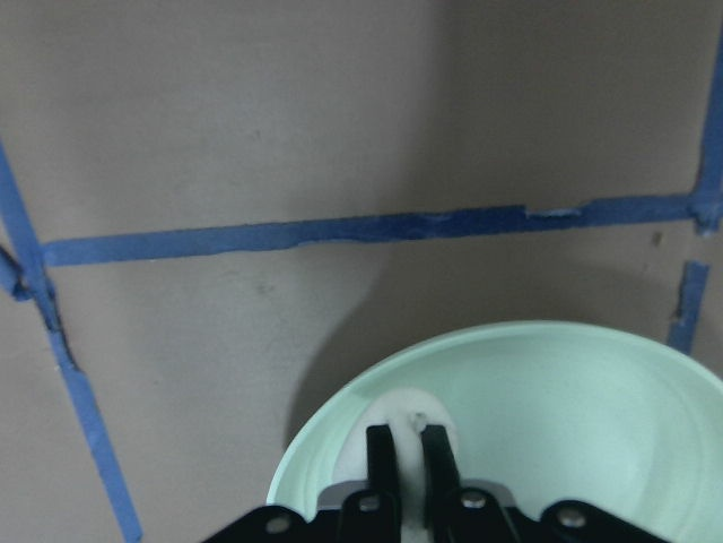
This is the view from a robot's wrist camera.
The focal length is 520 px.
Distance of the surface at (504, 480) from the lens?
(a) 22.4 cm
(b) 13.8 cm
a
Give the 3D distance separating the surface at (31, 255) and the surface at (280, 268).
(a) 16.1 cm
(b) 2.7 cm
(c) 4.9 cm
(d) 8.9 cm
d
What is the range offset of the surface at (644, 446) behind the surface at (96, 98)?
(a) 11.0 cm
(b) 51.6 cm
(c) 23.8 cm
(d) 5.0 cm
d
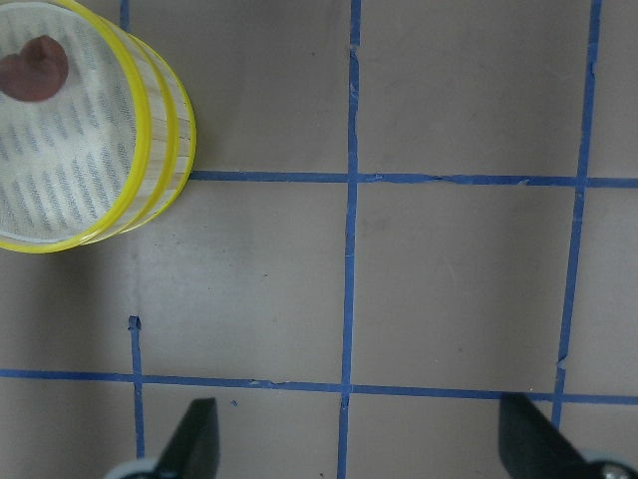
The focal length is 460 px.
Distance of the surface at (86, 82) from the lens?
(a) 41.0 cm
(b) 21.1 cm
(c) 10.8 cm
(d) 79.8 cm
a
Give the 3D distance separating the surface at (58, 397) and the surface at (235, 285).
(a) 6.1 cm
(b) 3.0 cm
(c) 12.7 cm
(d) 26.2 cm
d
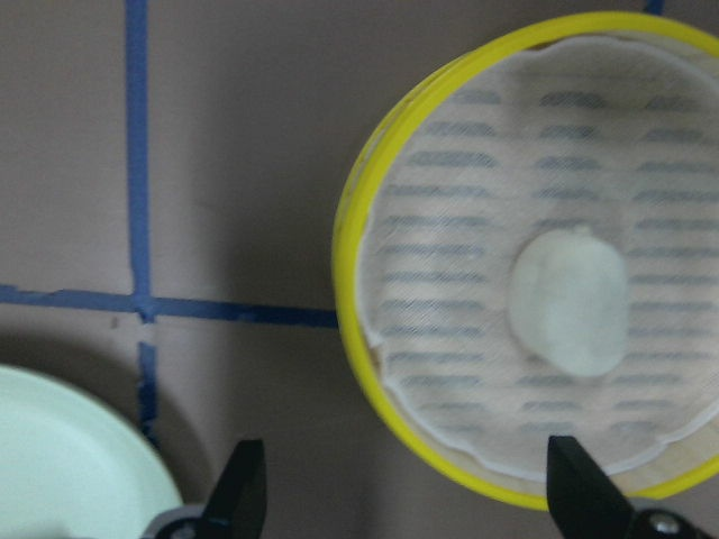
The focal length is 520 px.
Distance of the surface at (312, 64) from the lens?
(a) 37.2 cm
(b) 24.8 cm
b
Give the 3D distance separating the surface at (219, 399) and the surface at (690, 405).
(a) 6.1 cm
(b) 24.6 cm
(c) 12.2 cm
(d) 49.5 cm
b
